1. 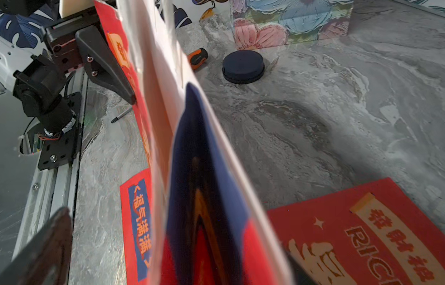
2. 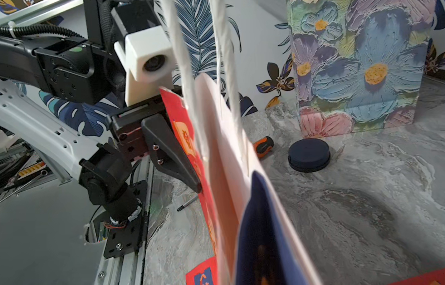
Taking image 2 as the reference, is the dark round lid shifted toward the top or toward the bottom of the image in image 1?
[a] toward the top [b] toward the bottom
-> a
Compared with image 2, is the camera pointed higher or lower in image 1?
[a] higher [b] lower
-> b
